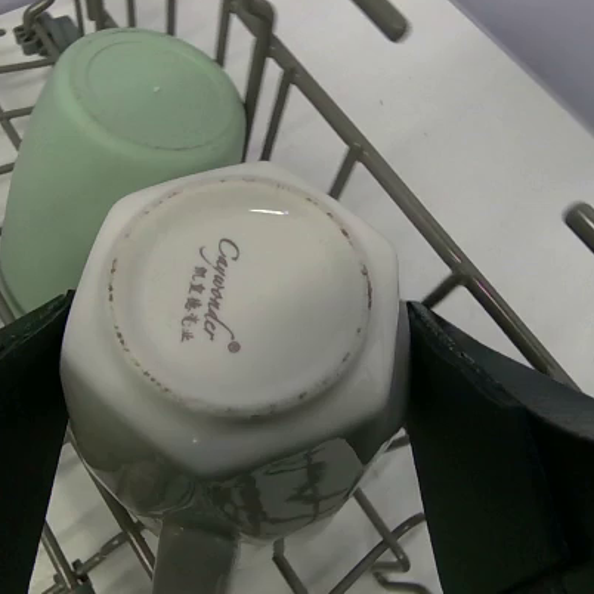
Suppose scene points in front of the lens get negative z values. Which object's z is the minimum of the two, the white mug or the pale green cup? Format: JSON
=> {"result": "the pale green cup"}
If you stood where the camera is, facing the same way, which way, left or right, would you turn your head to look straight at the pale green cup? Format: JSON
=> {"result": "left"}
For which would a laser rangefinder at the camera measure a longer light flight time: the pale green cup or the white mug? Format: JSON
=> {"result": "the pale green cup"}
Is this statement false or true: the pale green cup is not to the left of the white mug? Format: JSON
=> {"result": "false"}
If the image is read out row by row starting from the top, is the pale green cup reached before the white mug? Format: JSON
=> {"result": "yes"}
